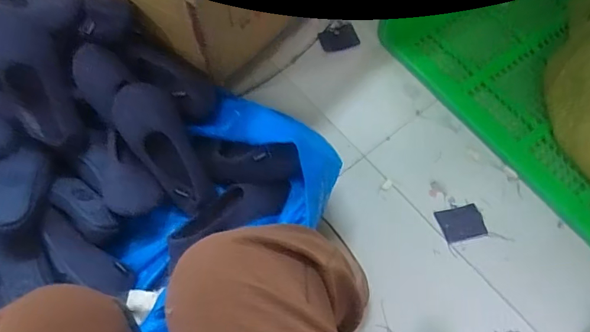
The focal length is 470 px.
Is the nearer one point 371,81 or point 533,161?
point 533,161

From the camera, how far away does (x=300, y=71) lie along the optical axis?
100.6cm

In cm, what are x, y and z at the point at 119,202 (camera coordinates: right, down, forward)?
(-30.5, 6.4, 81.6)

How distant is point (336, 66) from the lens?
1014 mm

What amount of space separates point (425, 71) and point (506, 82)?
0.16 m

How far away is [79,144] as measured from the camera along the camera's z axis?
33.81 inches

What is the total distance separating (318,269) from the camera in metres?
0.42

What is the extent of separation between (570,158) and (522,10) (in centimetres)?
34.7

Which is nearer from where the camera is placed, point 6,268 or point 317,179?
point 317,179

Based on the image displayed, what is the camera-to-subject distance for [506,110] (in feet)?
3.07

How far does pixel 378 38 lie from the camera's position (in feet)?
3.37

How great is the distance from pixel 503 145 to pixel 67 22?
83.6 cm

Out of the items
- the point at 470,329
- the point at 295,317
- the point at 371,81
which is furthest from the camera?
the point at 371,81

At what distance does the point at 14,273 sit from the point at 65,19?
1.455 feet

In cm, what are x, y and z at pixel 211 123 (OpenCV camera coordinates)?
(-15.1, -7.7, 85.5)

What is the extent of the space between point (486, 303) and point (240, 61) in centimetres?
63.3

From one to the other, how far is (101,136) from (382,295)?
590 mm

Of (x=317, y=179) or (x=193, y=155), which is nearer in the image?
(x=317, y=179)

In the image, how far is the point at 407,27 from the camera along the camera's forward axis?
40.72 inches

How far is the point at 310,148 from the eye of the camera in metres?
0.68

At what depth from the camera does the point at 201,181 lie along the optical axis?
0.83m

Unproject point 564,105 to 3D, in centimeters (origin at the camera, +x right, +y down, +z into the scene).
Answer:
(51.4, -11.6, 89.8)

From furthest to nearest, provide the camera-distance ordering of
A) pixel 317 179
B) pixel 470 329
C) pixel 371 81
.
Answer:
pixel 371 81
pixel 470 329
pixel 317 179
